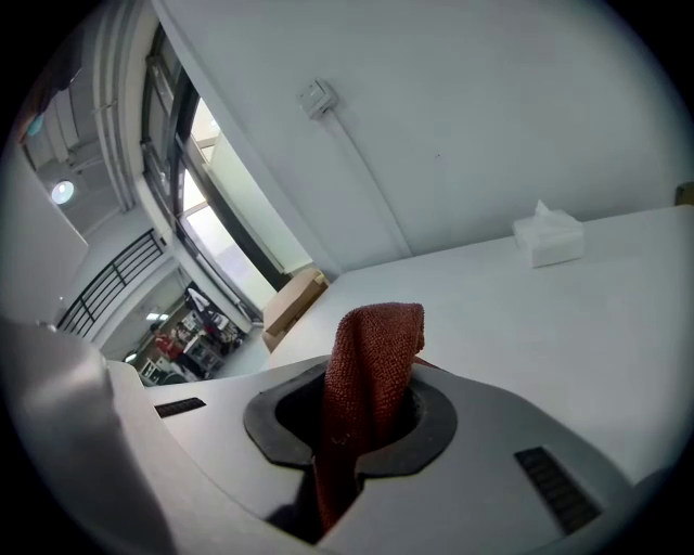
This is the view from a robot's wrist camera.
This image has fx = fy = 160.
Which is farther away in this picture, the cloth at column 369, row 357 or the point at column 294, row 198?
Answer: the point at column 294, row 198
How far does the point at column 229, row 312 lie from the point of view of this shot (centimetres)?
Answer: approx. 283.6 centimeters
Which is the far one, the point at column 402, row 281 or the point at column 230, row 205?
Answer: the point at column 230, row 205
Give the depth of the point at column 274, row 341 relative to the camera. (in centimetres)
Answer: approx. 52.4 centimeters
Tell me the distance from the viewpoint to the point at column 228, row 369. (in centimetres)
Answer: approx. 226.4 centimeters
